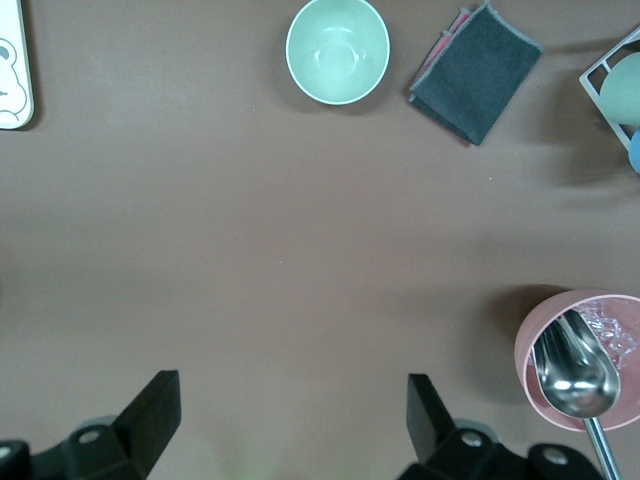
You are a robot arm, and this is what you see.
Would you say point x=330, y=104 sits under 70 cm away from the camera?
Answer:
Yes
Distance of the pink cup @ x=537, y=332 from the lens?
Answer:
48.0 cm
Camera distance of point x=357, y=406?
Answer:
61.0 cm
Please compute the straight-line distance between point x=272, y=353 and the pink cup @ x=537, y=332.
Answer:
36.6 cm
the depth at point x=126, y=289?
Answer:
56.8 cm
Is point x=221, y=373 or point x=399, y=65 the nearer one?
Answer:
Point x=399, y=65
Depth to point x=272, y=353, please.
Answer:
58.9 cm
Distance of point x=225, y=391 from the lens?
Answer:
60.6 cm
